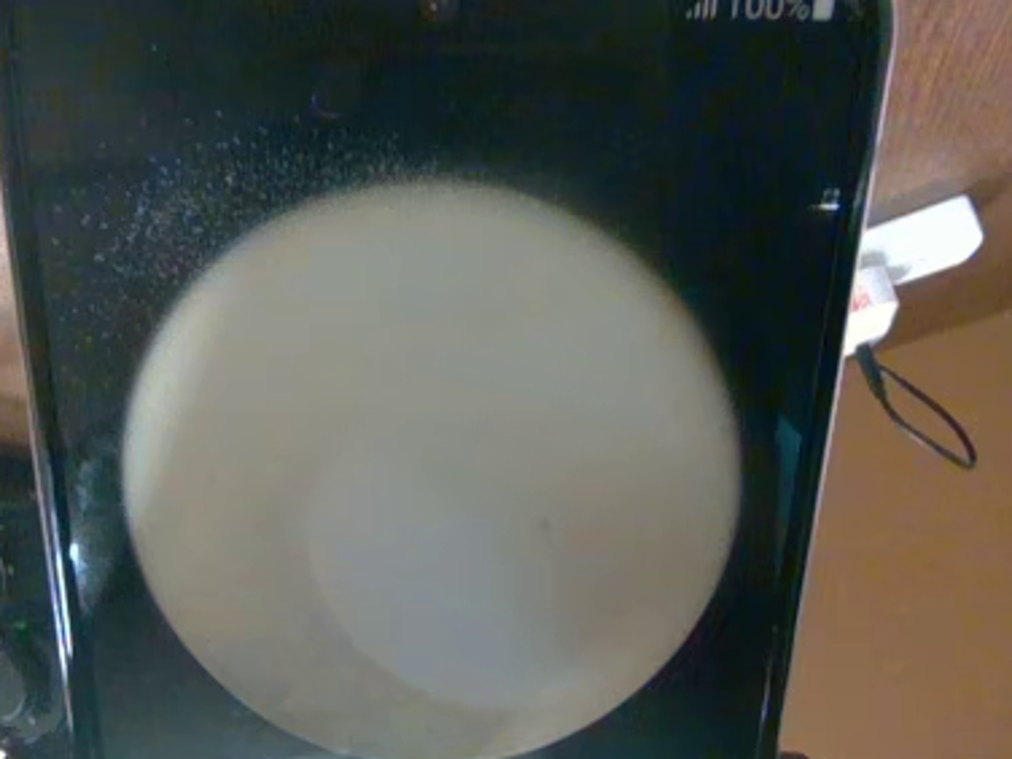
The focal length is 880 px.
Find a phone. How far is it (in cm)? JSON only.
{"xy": [663, 117], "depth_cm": 6.9}
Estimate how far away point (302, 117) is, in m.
0.069
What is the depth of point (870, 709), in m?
0.830
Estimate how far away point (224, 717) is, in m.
0.085
